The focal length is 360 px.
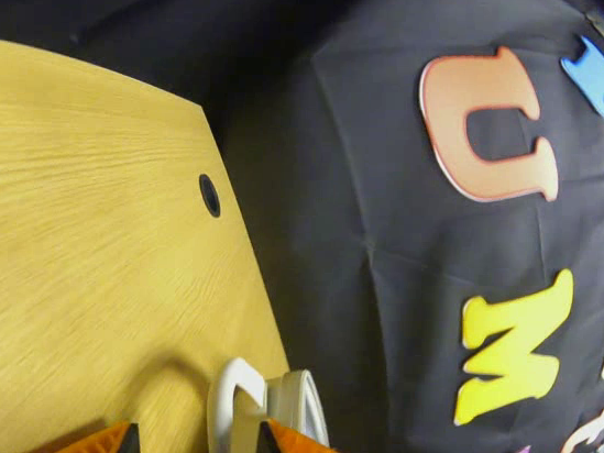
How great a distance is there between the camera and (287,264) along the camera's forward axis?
516 mm

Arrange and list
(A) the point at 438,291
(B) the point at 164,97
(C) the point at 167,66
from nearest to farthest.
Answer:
(B) the point at 164,97 < (C) the point at 167,66 < (A) the point at 438,291

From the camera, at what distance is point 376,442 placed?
0.61m

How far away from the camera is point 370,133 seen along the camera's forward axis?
48.0cm

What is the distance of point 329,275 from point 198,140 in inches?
11.29

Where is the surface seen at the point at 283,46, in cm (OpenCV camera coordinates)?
(-0.7, -29.4, 44.2)

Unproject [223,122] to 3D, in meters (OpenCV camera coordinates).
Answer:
(-0.103, -0.172, 0.474)

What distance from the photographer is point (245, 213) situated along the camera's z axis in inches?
19.69

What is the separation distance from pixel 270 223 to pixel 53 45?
18.24 inches

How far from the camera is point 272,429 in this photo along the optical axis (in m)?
0.12

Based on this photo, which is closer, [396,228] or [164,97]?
[164,97]

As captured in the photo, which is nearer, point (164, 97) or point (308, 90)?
point (164, 97)

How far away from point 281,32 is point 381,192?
0.30 metres

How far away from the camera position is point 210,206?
1.190ft

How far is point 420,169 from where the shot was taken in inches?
19.40

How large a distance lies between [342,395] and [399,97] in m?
0.57

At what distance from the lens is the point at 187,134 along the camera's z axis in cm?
37.0

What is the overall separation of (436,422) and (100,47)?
3.238ft

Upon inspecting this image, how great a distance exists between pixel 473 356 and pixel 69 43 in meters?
0.90

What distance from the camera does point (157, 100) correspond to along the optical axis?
31.7 cm

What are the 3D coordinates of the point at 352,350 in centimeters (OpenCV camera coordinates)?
(9.4, 22.9, 55.1)

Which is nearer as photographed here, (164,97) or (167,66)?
(164,97)

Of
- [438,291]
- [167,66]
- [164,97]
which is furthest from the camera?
[438,291]
